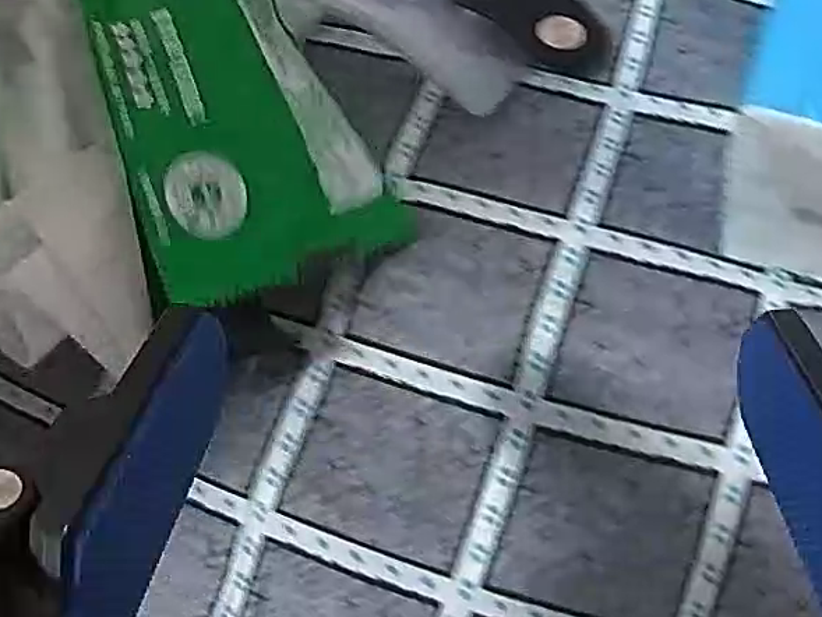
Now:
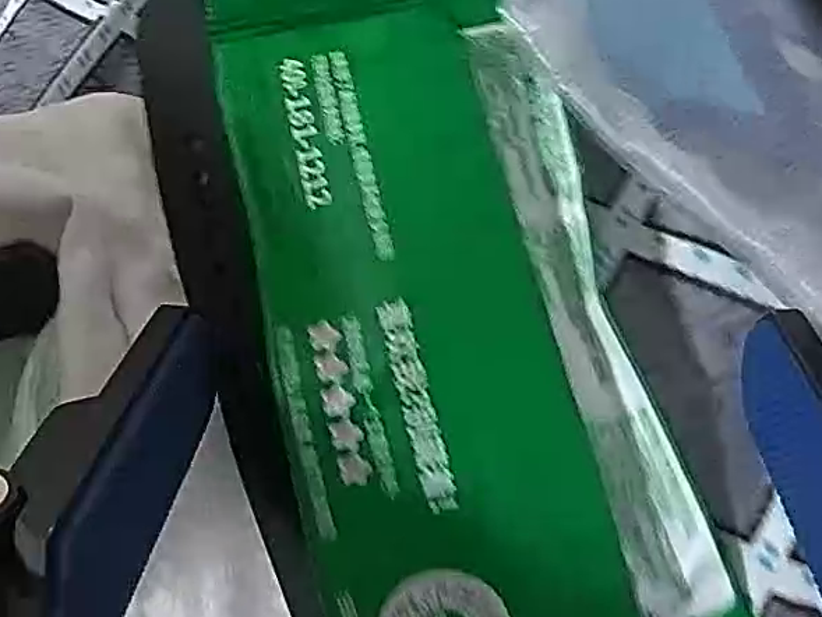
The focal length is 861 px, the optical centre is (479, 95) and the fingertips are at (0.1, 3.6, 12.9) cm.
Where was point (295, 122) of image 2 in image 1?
out of view
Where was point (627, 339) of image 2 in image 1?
[308, 60]
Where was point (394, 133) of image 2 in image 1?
out of view
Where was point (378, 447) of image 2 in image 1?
[157, 87]
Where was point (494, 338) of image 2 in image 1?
[222, 41]
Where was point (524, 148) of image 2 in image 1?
out of view
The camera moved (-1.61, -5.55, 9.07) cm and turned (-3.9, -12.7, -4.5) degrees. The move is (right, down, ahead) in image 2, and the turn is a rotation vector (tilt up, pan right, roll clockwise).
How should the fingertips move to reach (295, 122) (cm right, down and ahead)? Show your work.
In image 1: out of view, so can't triangulate
Estimated depth: about 12.6 cm
Right of the camera = (x - centre x) * depth / focal length = (295 - 479) * 12.6 / 861 = -2.7 cm
Down from the camera = (y - centre y) * depth / focal length = (122 - 95) * 12.6 / 861 = 0.4 cm
Offset = (right, down, depth) - fingertips = (-2.7, 0.4, 12.6) - (0.1, 3.6, 12.9) = (-2.8, -3.2, -0.3) cm
Between the fingers? no
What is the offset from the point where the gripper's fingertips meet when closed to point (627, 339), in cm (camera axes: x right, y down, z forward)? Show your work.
In image 1: (308, 60)
Lens distortion: small
Without the rotation = (308, 60) rotated by (3.9, 12.7, 4.5) degrees = (506, -4)
Parallax in y = -4 - 339 = -343 px
Pixels from centre = -4 - 95 = -99 px
Depth = (focal length * move down - pixels from centre * move ahead) / parallax = (861 * (-5.55) - (-99) * 9.07) / (-343) = (-4778.55 - (-897.93)) / (-343) = -3880.62 / (-343) = 11.3 cm
Right of the camera = (x - centre x) * depth / focal length = (627 - 479) * 11.3 / 861 = 1.9 cm
Down from the camera = (y - centre y) * depth / focal length = (339 - 95) * 11.3 / 861 = 3.2 cm
Offset = (right, down, depth) - fingertips = (1.9, 3.2, 11.3) - (0.1, 3.6, 12.9) = (1.8, -0.4, -1.6) cm
Between the fingers? yes
